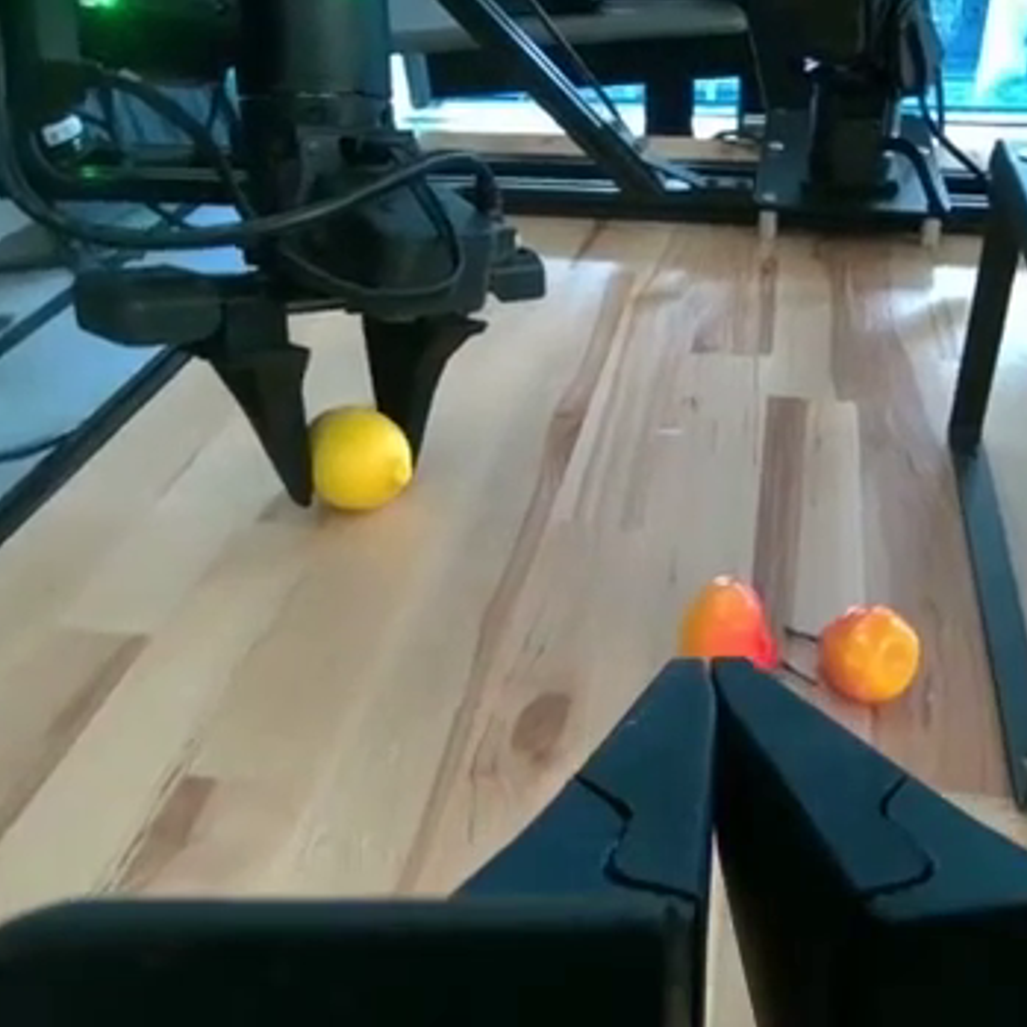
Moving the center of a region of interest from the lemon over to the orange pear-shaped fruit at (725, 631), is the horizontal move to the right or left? right
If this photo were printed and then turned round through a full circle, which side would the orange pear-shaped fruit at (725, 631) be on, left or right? right
